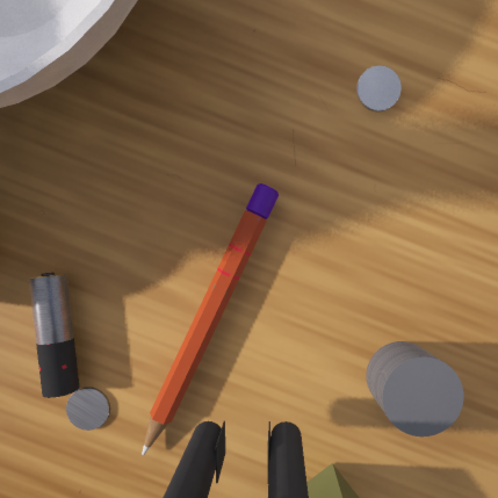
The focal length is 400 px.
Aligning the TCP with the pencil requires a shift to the left.
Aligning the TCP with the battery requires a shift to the left.
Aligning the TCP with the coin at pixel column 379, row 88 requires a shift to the right.
